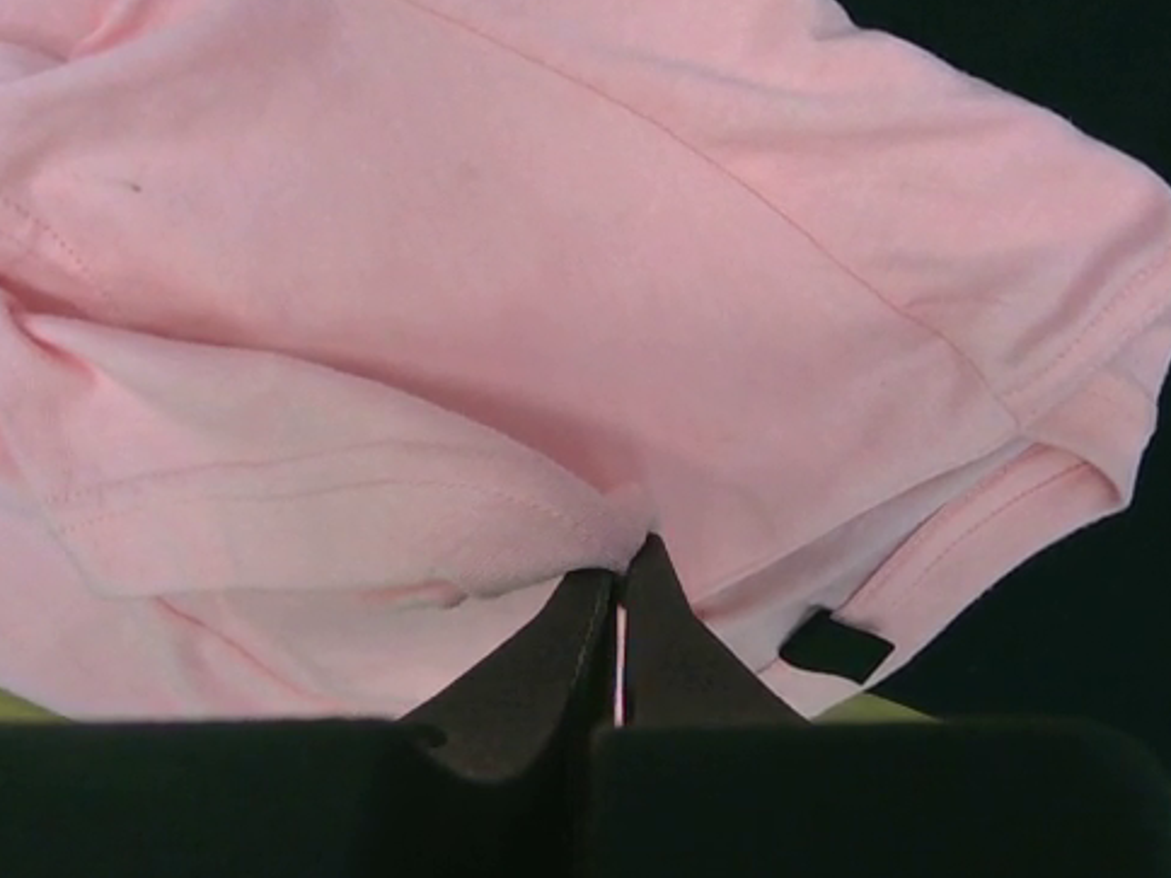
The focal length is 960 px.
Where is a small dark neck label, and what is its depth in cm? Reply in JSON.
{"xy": [838, 647], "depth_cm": 21.1}
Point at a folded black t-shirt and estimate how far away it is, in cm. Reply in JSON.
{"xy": [1140, 39], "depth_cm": 19.7}
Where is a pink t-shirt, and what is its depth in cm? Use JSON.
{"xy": [366, 281], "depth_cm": 20.0}
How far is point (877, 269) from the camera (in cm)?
20.0
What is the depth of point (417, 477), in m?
0.173
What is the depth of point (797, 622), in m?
0.213
